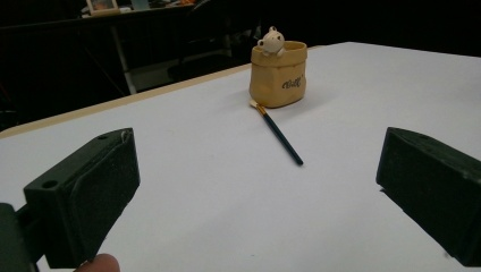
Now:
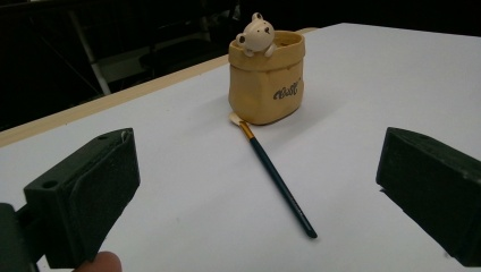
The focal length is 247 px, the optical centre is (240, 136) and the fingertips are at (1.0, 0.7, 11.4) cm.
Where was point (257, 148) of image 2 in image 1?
[269, 120]
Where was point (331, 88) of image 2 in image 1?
[329, 87]
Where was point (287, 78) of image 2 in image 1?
[293, 73]
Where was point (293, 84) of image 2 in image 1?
[297, 78]
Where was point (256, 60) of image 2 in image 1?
[271, 59]
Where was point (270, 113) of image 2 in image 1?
[279, 99]
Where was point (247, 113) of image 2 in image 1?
[262, 98]
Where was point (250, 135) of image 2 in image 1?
[263, 112]
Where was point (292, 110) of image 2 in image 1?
[296, 99]
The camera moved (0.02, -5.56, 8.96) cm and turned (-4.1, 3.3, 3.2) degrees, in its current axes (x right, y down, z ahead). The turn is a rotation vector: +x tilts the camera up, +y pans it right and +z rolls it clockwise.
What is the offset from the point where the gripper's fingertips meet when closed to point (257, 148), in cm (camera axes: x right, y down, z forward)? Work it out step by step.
Same point in image 1: (269, 120)
Lens distortion: small
Corrected for the turn = (269, 120) rotated by (4.1, -3.3, -3.2) degrees = (253, 101)
Parallax in y = 101 - 148 = -47 px
Pixels from centre = 101 - 136 = -35 px
Depth = (focal length * move down - pixels from centre * move ahead) / parallax = (247 * (-5.56) - (-35) * 8.96) / (-47) = (-1373.32 - (-313.6)) / (-47) = -1059.72 / (-47) = 22.5 cm
Right of the camera = (x - centre x) * depth / focal length = (257 - 240) * 22.5 / 247 = 1.5 cm
Down from the camera = (y - centre y) * depth / focal length = (148 - 136) * 22.5 / 247 = 1.1 cm
Offset = (right, down, depth) - fingertips = (1.5, 1.1, 22.5) - (1.0, 0.7, 11.4) = (0.5, 0.4, 11.1) cm
Is that point where the fingertips would close? no
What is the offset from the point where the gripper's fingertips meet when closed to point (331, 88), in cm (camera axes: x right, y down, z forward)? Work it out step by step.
Same point in image 1: (329, 87)
Lens distortion: small
Corrected for the turn = (329, 87) rotated by (4.1, -3.3, -3.2) degrees = (311, 65)
Parallax in y = 65 - 88 = -23 px
Pixels from centre = 65 - 136 = -71 px
Depth = (focal length * move down - pixels from centre * move ahead) / parallax = (247 * (-5.56) - (-71) * 8.96) / (-23) = (-1373.32 - (-636.16)) / (-23) = -737.16 / (-23) = 32.1 cm
Right of the camera = (x - centre x) * depth / focal length = (331 - 240) * 32.1 / 247 = 11.8 cm
Down from the camera = (y - centre y) * depth / focal length = (88 - 136) * 32.1 / 247 = -6.2 cm
Offset = (right, down, depth) - fingertips = (11.8, -6.2, 32.1) - (1.0, 0.7, 11.4) = (10.8, -6.9, 20.7) cm
Is that point where the fingertips would close? no
